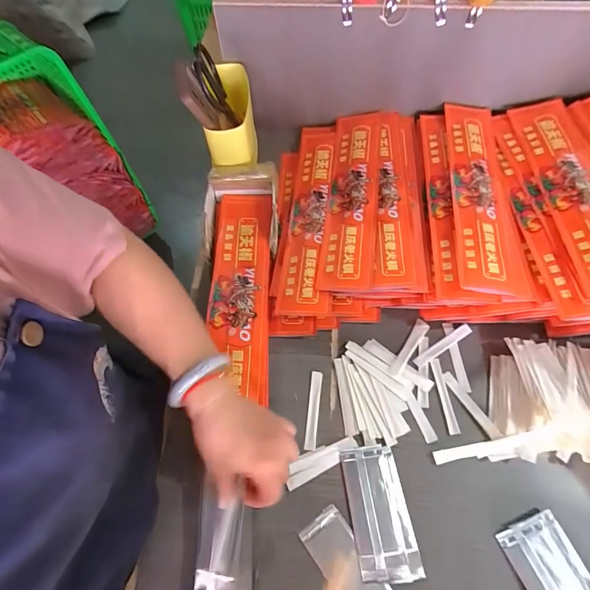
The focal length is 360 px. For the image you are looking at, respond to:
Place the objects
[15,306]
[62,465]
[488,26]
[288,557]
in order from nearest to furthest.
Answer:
[15,306], [62,465], [288,557], [488,26]

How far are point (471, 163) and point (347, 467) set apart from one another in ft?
1.462

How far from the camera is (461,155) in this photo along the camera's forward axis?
52.7 cm

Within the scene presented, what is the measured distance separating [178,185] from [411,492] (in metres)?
1.547

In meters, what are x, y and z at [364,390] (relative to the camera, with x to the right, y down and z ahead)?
(0.086, 0.119, 0.446)

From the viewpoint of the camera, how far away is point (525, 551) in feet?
1.200

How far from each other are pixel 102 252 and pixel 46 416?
14.5 centimetres

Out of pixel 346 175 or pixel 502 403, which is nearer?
pixel 502 403

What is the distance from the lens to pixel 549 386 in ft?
1.301

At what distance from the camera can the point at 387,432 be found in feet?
1.385

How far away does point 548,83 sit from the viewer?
1.771 ft

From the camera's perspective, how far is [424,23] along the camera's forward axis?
1.581 ft

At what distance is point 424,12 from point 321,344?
1.503 ft

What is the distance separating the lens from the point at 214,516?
36.2 centimetres

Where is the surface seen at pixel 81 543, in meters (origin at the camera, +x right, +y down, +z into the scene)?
(-0.149, 0.173, 0.249)

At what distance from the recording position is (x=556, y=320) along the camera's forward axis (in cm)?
45.2

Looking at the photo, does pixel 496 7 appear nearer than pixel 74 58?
Yes

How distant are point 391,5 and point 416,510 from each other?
62.2 centimetres

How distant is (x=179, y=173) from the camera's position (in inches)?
66.16

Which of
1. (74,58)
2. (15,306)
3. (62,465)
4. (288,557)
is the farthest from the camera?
(74,58)

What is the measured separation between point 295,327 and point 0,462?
32.6cm

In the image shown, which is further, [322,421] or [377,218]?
[377,218]

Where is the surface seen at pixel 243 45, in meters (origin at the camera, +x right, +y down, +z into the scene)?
(-0.084, -0.404, 0.581)
